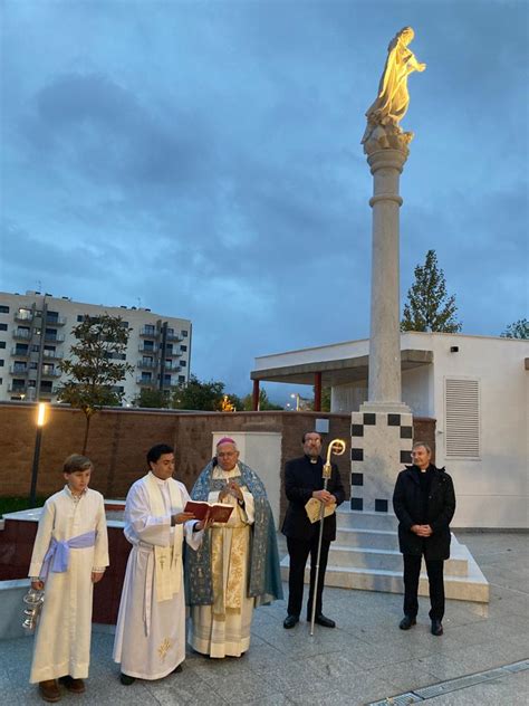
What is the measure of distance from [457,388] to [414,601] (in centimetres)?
812

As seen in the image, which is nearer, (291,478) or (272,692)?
(272,692)

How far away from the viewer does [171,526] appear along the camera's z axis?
3857mm

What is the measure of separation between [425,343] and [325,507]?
333 inches

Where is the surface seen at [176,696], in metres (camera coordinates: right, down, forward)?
(-0.58, 2.26, 3.57)

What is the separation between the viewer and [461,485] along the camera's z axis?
11.9 m

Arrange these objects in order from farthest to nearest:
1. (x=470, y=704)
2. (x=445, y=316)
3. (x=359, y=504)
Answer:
(x=445, y=316), (x=359, y=504), (x=470, y=704)

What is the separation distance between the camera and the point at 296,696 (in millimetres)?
3645

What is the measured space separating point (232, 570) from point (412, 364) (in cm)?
980

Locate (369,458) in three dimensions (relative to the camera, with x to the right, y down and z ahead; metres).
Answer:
(1.43, 1.43, 7.38)

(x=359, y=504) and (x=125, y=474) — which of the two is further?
(x=125, y=474)

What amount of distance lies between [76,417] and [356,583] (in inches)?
378

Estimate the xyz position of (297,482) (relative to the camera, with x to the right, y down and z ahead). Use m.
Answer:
(0.32, 1.24, 5.21)

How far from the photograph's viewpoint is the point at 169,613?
382 cm

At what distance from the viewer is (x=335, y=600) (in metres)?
5.92

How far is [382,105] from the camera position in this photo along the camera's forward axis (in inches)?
325

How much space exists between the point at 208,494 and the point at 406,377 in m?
10.5

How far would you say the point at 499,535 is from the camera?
37.1ft

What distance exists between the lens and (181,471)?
1352 centimetres

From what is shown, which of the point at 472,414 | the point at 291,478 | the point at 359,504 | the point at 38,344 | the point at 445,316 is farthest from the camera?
the point at 38,344

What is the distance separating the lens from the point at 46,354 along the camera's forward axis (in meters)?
60.2

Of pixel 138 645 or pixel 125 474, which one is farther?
pixel 125 474

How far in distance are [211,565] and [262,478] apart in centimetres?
683
